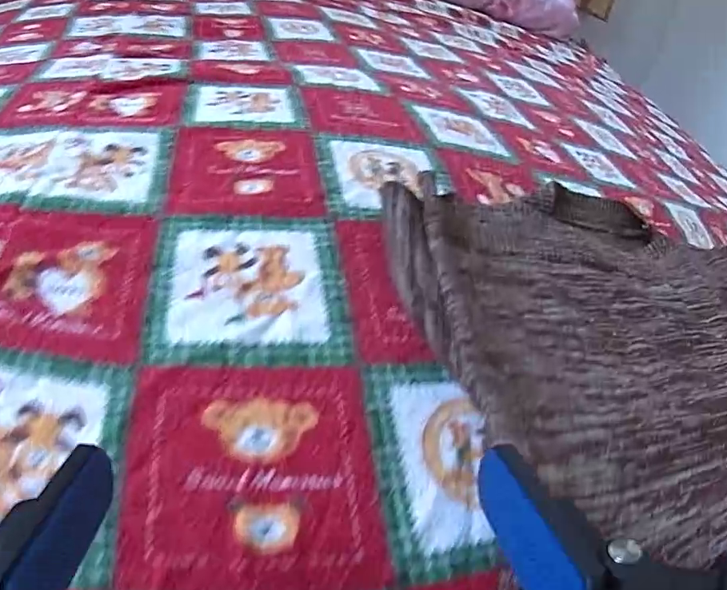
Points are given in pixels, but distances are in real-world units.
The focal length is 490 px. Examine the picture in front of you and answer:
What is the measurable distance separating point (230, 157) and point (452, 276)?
16.2 cm

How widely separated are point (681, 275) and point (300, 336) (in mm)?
308

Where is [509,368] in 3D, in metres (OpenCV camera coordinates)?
(0.065, 0.031, 0.208)

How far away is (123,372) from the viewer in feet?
0.580

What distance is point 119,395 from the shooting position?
169mm

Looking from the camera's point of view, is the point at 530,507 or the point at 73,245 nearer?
the point at 530,507

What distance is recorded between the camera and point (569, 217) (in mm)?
352

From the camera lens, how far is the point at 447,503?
17.3 cm

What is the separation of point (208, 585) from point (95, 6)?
73.4 cm

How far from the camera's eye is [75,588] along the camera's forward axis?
0.372ft

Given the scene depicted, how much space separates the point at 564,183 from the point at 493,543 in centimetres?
33.7

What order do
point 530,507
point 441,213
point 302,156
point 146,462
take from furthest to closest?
1. point 302,156
2. point 441,213
3. point 146,462
4. point 530,507

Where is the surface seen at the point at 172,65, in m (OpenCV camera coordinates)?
(-0.177, -0.226, 0.411)

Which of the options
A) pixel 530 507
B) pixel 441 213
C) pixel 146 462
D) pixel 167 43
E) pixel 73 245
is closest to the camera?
pixel 530 507

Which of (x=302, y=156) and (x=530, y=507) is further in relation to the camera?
(x=302, y=156)

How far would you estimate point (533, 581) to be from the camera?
7.9 centimetres

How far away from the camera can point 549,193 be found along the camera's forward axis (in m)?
0.323

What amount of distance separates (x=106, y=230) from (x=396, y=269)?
5.98 inches

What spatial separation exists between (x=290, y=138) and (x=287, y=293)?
5.86 inches

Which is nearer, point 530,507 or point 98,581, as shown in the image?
point 530,507

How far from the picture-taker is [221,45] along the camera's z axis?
0.478m

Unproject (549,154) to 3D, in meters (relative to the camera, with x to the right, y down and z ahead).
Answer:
(0.190, -0.140, 0.453)

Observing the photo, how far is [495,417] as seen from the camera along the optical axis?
0.185m
